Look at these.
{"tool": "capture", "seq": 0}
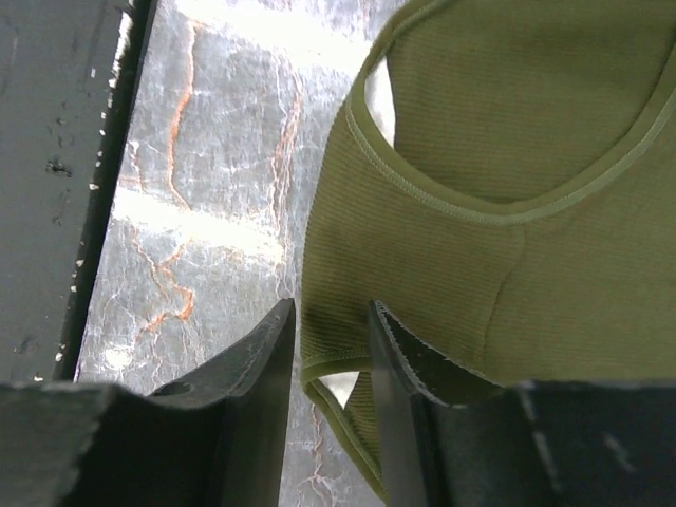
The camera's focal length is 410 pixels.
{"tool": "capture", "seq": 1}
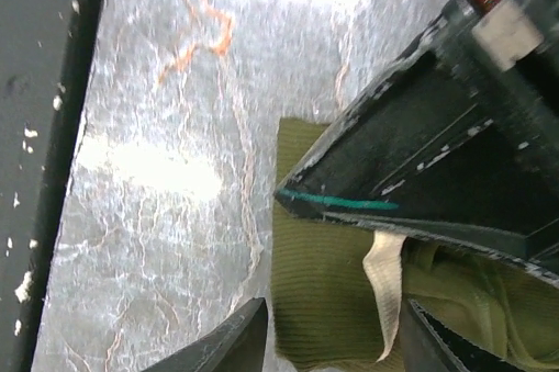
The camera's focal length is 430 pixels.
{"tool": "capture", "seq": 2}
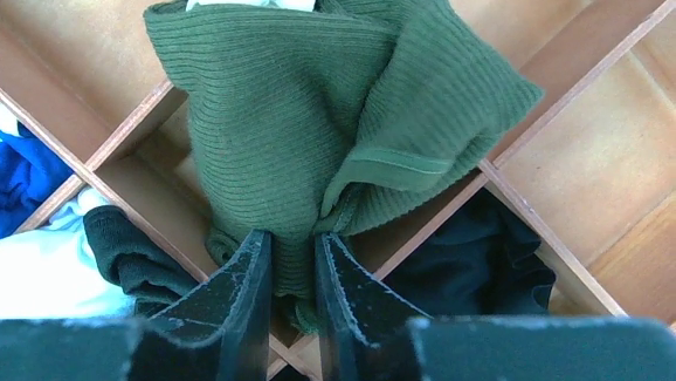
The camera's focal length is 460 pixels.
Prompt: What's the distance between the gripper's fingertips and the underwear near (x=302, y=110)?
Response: ~48 millimetres

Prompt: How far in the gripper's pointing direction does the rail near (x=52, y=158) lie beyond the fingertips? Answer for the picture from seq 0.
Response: ~53 millimetres

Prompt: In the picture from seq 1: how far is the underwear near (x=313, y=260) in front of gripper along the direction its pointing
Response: ~19 millimetres

